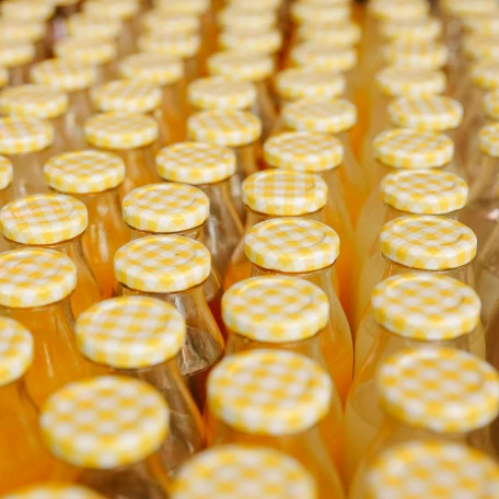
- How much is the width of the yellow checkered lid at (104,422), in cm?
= 4.6
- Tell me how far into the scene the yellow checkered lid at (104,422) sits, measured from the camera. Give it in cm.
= 45.6
